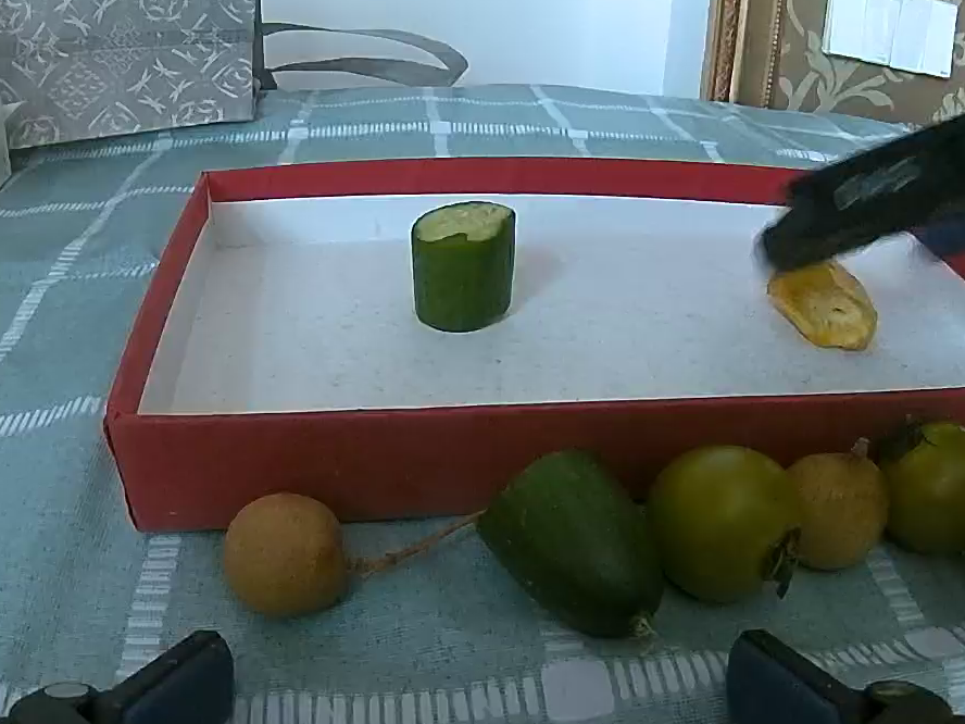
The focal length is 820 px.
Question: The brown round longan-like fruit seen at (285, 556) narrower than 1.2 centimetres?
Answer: no

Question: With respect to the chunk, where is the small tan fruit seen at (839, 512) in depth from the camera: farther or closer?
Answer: closer

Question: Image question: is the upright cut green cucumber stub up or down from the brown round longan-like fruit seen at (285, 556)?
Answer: up

